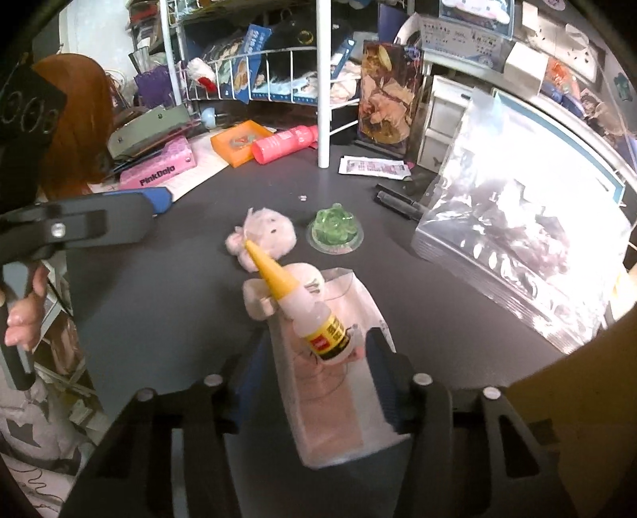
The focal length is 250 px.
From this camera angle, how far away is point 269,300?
0.401ft

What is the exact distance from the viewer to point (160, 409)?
60 millimetres

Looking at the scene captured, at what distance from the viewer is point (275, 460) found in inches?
4.03

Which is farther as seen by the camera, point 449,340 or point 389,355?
point 449,340

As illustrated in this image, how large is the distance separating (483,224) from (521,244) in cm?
4.0

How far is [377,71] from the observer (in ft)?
0.714

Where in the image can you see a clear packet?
(338, 402)

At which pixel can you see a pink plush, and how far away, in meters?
(264, 239), 0.170 meters

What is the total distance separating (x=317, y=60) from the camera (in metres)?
0.167

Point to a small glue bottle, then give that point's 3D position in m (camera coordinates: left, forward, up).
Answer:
(315,319), at (0.001, 0.115, -0.024)

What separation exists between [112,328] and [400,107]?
0.380 m

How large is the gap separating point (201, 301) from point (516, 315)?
0.249m

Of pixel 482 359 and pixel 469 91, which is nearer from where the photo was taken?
pixel 482 359

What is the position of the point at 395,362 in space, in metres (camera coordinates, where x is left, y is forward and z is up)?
(-0.031, 0.087, -0.036)

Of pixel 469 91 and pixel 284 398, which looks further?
pixel 469 91

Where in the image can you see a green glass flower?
(336, 231)

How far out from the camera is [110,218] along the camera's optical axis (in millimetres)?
65

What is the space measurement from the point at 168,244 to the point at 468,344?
26.4 cm

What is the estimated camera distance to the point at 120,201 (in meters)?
0.066

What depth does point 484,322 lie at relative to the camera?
148mm

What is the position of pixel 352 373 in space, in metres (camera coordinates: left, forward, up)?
(-0.019, 0.125, -0.058)
